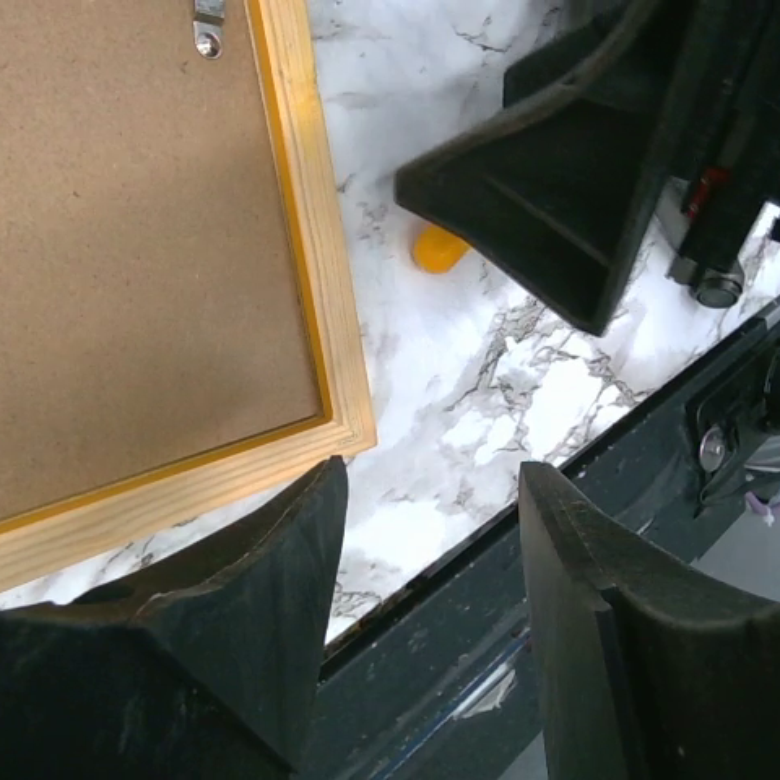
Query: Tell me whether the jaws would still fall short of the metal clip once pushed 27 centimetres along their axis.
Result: No.
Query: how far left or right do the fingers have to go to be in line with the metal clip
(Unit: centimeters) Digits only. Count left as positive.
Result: +6.5
